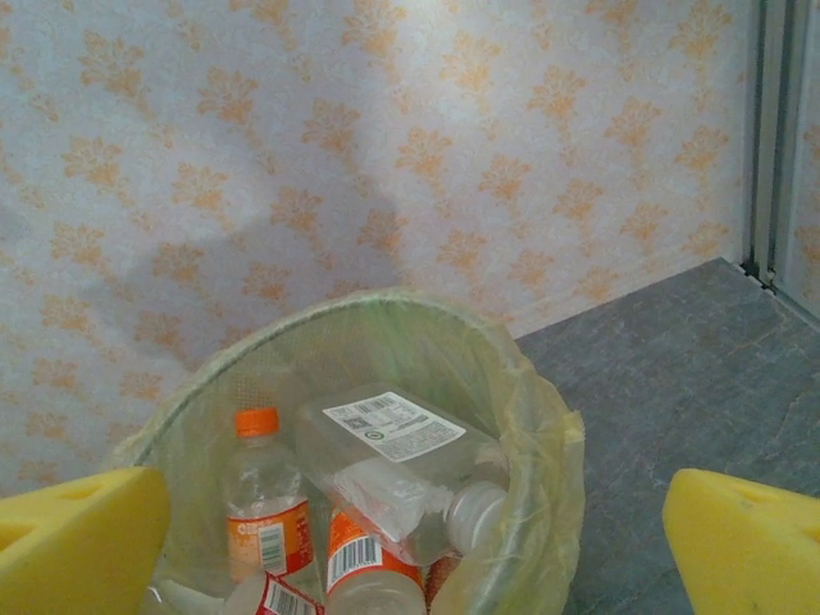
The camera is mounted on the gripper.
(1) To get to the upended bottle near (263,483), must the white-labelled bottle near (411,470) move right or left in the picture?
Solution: left
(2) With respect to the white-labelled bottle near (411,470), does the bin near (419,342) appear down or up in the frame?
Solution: up
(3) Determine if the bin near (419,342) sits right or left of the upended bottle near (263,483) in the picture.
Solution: right
